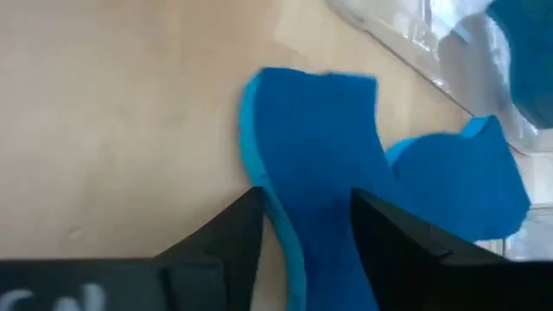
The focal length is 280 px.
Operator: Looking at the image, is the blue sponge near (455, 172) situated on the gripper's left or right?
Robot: right
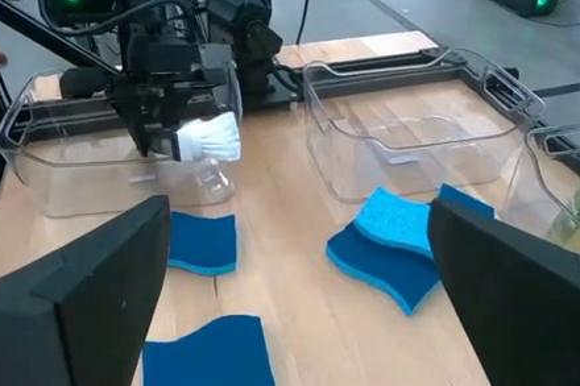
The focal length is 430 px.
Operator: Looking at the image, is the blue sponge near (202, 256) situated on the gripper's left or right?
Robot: left
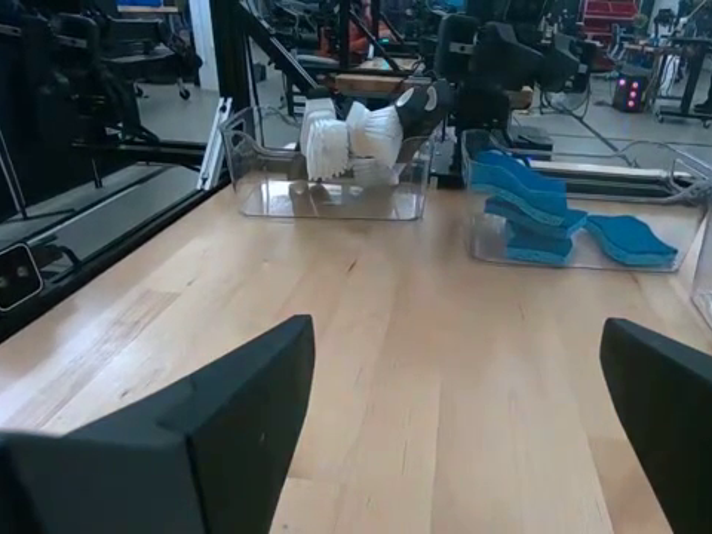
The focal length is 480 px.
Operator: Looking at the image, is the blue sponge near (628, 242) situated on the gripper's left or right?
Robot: right
